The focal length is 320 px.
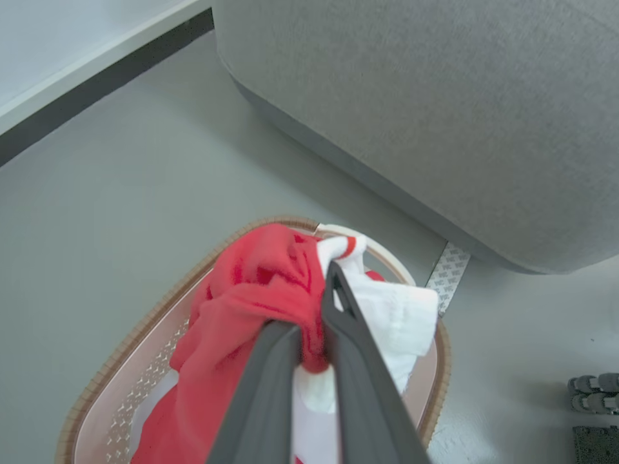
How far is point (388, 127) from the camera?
34.7 centimetres

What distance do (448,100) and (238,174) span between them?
330 millimetres

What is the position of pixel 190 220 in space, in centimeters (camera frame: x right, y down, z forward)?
(-17.6, -1.7, 46.6)

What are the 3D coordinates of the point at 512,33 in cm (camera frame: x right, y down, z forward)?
(15.7, -15.3, 24.2)

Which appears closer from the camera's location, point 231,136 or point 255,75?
point 255,75

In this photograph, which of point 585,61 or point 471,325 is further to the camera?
point 471,325

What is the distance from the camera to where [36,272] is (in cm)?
40.1

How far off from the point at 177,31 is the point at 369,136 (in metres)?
0.464

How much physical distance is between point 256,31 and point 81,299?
1.298ft

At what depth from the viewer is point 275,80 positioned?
0.398 meters

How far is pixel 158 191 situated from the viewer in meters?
0.480

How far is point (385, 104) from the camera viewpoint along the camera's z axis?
329mm

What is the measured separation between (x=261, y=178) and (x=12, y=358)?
1.317 ft

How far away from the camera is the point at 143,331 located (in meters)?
0.254

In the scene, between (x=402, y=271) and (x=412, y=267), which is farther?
(x=412, y=267)

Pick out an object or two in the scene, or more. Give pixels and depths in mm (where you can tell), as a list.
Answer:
- basket (440, 374): 261 mm
- clothing (256, 284)

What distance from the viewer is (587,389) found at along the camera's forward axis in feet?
1.291

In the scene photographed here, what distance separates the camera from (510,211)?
32.9 cm
